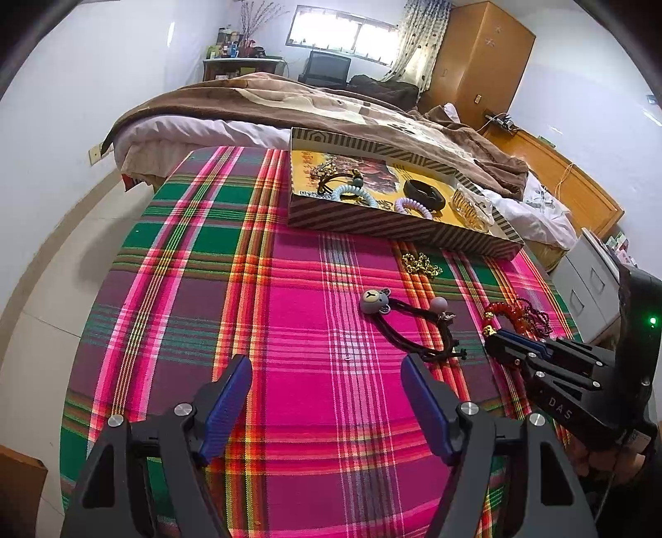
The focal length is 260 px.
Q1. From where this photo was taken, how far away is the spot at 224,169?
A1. About 278 mm.

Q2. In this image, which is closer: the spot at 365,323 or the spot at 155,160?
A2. The spot at 365,323.

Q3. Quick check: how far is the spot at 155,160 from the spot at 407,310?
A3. About 707 mm.

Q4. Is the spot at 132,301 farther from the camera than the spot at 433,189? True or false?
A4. False.

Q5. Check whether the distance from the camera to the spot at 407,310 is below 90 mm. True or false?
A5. False.

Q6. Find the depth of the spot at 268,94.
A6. About 699 mm.

